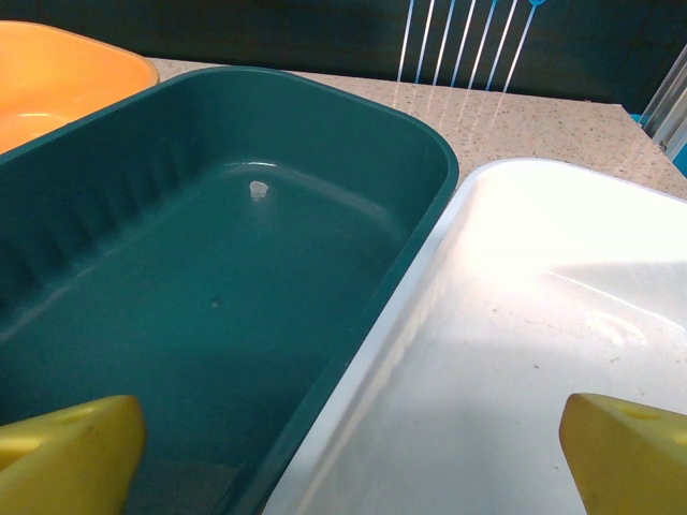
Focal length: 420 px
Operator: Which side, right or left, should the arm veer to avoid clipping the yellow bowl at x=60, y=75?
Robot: right
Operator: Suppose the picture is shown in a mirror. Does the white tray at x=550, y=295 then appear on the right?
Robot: no
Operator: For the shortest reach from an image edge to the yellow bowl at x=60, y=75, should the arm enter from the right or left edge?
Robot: left
